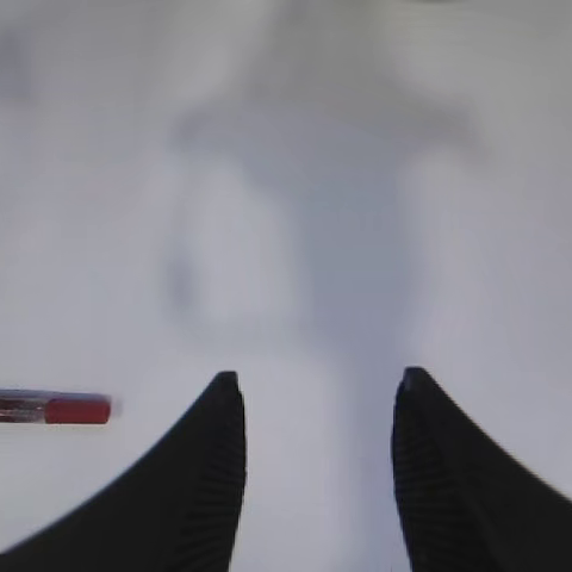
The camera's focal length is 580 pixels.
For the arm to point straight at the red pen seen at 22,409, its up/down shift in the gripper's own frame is 13.9 cm down.
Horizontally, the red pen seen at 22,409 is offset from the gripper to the left.
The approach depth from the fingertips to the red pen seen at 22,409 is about 17.3 cm.
